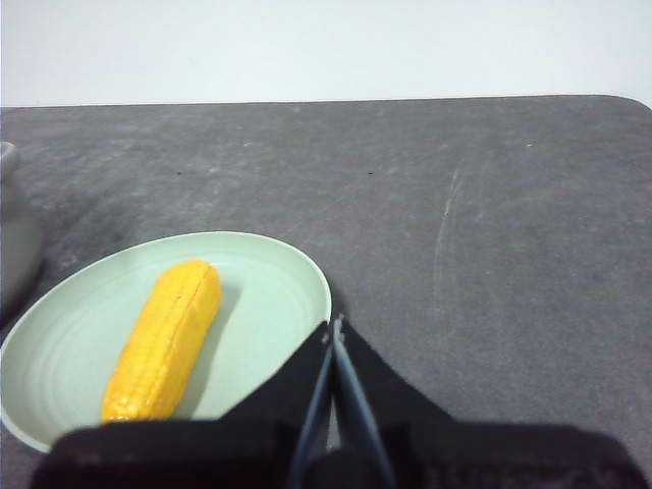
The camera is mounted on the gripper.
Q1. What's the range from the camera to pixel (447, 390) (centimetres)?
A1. 26.5 cm.

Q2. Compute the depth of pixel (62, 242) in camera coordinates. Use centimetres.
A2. 42.7 cm.

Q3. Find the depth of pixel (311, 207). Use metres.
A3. 0.460 m.

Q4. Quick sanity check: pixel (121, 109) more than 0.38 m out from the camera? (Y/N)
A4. Y.

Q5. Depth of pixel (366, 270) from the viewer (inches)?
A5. 14.4 in.

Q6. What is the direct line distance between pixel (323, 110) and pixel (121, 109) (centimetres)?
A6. 35.0 cm.

